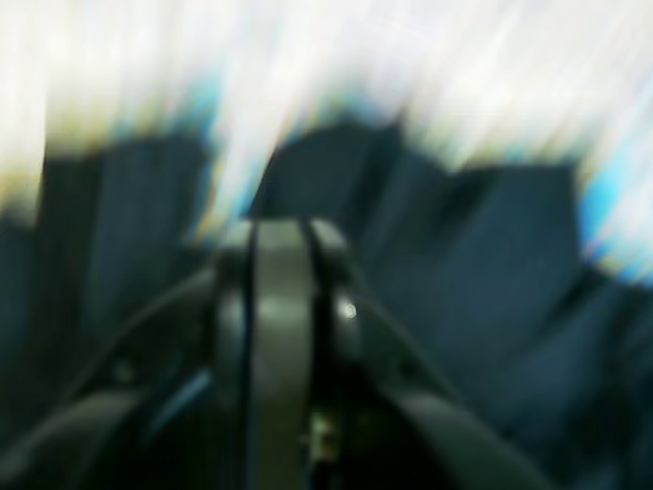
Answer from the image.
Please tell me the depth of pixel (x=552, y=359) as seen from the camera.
28.5 cm
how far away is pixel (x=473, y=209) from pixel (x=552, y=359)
7.4 cm
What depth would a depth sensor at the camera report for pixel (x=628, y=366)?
29.3 cm
